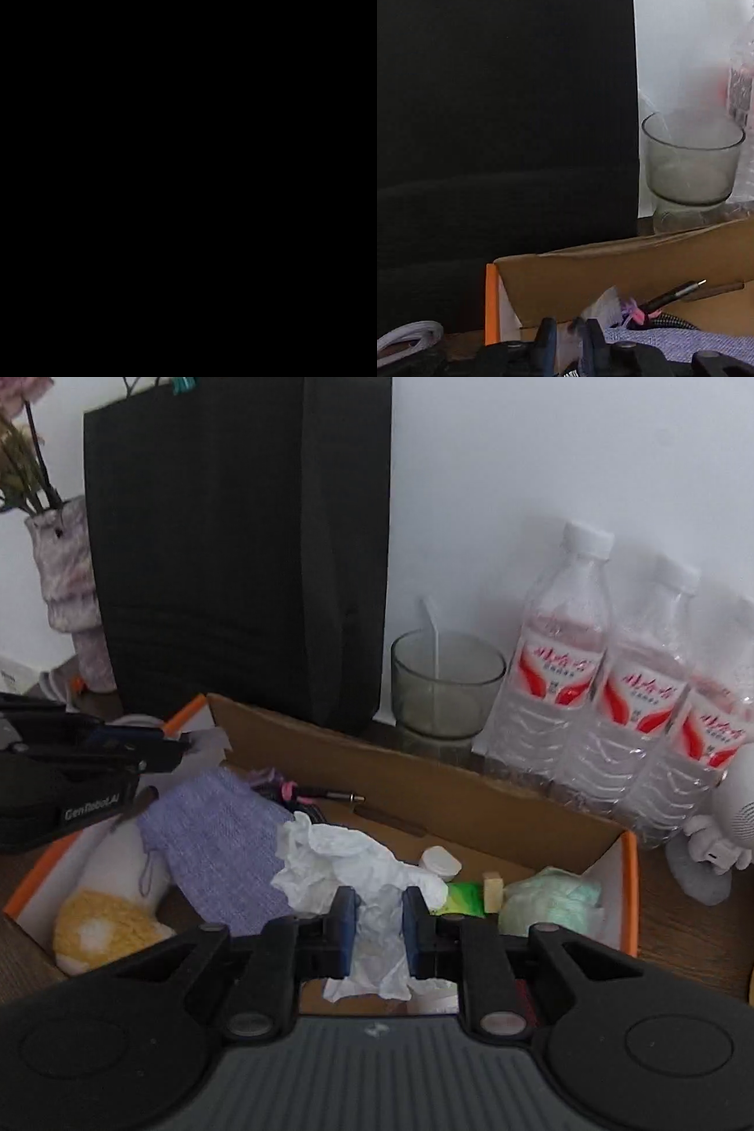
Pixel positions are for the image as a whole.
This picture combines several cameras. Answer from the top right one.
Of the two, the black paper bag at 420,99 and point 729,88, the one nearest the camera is the black paper bag at 420,99.
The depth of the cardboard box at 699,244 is 0.244 metres.
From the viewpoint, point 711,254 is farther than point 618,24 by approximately 0.079 metres.
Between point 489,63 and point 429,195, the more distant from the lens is point 429,195.
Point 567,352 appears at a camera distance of 0.238 metres.
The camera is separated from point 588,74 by 0.187 metres.
